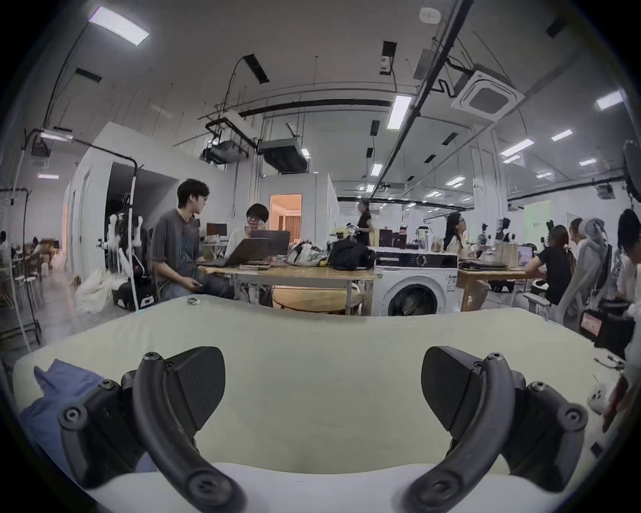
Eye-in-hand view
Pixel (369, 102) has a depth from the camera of 2.80 metres.
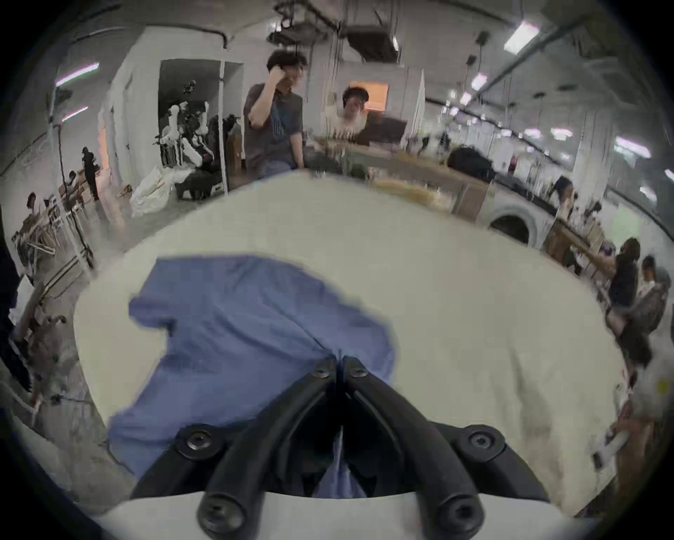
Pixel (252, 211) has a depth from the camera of 0.51 metres.
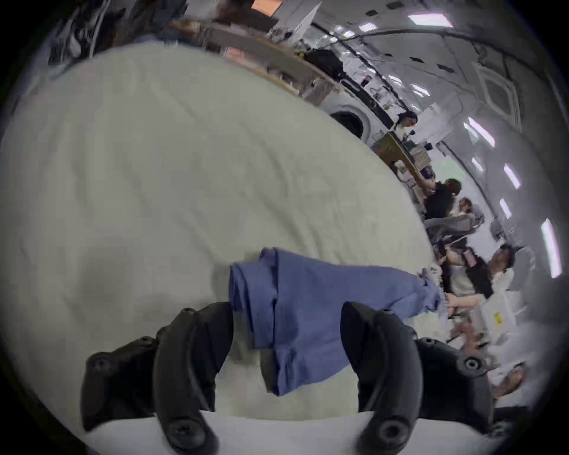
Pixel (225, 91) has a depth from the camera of 0.26 metres.
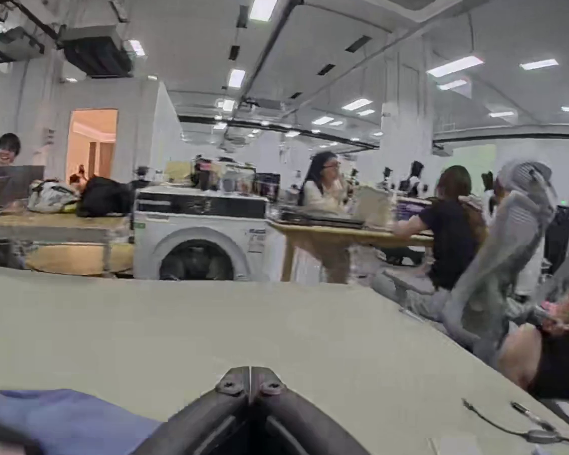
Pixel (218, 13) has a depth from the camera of 5.31 metres.
